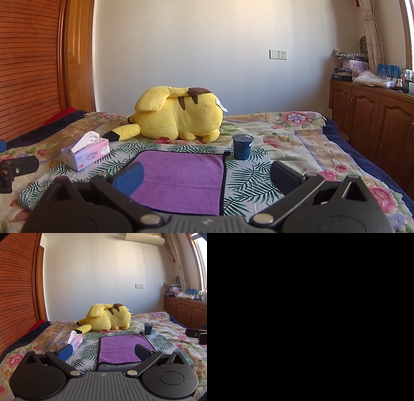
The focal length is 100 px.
Distance from the fuzzy yellow plush toy at column 107, row 319 to the spot at pixel column 44, row 260? Tell me briefly.
Answer:
~196.2 centimeters
please estimate depth for the spot at pixel column 44, row 260
Tell me briefly.
Answer:
The camera is 144.7 centimeters from the spot at pixel column 44, row 260.
What is the depth value of the fuzzy yellow plush toy at column 107, row 319? Tell me briefly.
Answer:
It's about 78.0 centimeters away.
